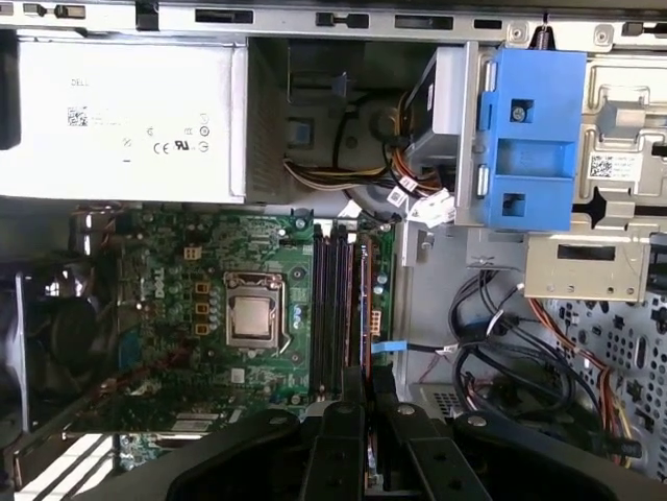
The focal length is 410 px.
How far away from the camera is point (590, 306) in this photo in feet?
1.040

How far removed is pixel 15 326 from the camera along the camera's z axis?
0.737 ft

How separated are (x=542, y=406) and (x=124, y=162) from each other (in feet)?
1.158

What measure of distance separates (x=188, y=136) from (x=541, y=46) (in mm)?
173

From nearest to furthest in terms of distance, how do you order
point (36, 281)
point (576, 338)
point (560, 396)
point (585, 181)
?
point (585, 181), point (36, 281), point (560, 396), point (576, 338)

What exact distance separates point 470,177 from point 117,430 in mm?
300

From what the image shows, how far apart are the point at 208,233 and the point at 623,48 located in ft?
0.998

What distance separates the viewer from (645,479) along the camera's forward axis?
80mm

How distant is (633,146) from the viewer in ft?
0.648

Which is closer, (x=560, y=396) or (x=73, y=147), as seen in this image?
(x=73, y=147)

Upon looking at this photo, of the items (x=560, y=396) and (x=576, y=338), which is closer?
(x=560, y=396)

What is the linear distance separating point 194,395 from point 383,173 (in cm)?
24.9

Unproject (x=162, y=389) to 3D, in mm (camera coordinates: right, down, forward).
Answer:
(-154, 120, 366)

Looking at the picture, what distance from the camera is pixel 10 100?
205mm

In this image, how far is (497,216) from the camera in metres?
0.194

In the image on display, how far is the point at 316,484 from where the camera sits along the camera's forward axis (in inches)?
3.04

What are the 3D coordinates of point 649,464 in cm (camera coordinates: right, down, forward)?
(19.4, 12.9, 25.0)

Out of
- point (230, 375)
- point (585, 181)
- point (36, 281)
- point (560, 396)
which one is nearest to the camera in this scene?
point (585, 181)

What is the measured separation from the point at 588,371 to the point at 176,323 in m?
0.342

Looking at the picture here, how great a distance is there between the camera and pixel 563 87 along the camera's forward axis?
0.612 ft

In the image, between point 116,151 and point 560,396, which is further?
point 560,396

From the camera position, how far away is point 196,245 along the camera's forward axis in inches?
13.99

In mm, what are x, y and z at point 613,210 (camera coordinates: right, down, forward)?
(135, -21, 197)
